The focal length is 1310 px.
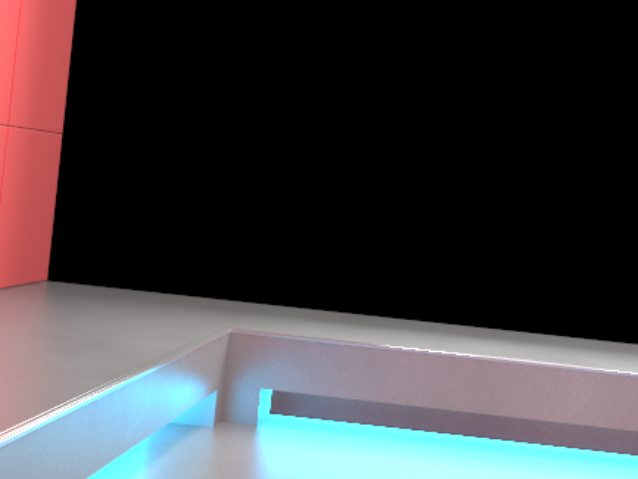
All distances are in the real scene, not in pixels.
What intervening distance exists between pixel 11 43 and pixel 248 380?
1.26m

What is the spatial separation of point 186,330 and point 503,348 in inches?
36.5

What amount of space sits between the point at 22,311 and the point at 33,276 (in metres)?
0.80

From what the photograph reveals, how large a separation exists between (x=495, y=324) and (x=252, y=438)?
3.87 ft

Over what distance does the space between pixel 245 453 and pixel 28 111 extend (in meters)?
1.49

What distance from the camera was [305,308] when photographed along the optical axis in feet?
14.4

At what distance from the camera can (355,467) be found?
3182 mm

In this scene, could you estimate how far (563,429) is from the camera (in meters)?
3.69

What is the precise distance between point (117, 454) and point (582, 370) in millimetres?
1404

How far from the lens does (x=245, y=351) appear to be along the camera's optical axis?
3.61 meters

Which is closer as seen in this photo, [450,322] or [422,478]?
[422,478]

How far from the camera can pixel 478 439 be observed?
368 cm

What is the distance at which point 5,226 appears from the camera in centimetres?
407

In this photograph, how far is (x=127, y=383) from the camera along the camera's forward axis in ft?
8.59

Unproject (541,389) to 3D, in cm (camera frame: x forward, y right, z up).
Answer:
(350, 60, -40)

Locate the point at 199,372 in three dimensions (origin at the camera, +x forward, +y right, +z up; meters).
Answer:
(3.28, -0.29, -0.33)

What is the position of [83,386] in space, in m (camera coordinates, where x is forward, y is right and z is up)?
(2.51, -0.44, -0.28)

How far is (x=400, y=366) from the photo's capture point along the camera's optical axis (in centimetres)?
355

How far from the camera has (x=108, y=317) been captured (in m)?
3.63
